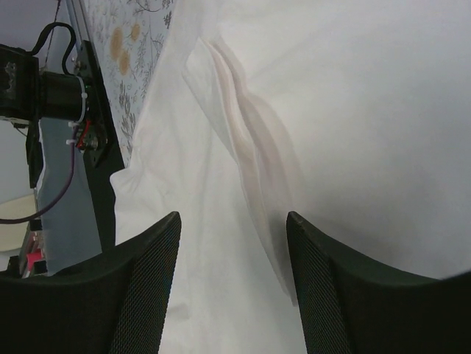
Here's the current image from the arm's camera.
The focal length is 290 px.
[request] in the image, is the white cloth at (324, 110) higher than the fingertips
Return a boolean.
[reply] true
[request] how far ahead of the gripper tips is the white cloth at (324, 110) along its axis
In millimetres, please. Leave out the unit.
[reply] 45
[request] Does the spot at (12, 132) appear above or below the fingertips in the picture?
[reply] above
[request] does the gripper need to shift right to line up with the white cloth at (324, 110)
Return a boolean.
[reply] true
